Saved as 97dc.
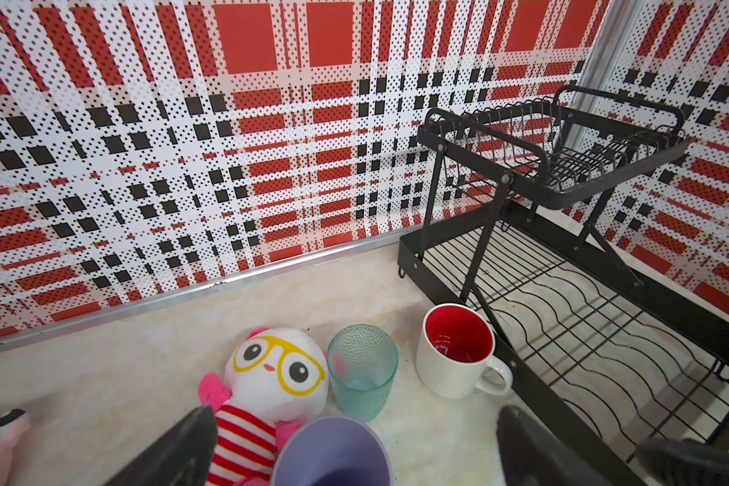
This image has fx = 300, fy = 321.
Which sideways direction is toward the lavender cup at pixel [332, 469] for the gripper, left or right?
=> left
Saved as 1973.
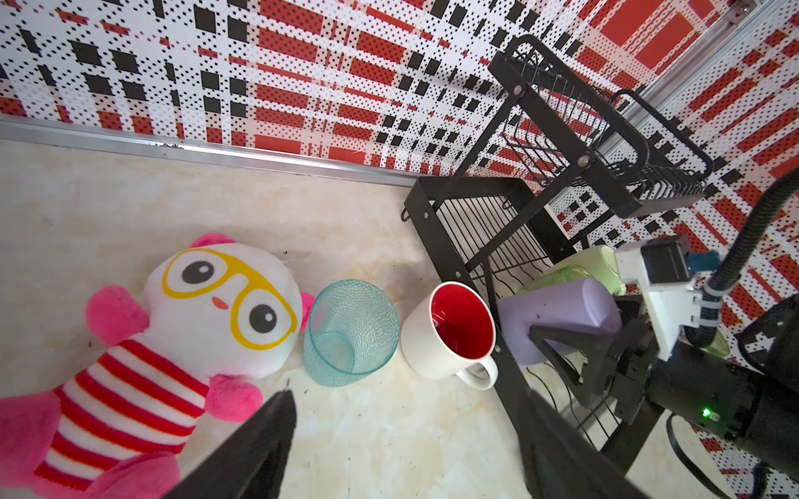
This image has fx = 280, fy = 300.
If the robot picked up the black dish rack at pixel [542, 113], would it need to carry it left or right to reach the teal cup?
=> left
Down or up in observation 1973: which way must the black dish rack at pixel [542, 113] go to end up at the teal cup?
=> down
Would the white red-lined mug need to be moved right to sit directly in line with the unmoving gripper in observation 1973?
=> no
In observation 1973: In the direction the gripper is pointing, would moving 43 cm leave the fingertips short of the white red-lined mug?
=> no
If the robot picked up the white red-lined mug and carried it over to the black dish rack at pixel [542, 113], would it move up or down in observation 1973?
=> up
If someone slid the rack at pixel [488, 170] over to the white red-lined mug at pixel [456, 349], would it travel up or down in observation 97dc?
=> down
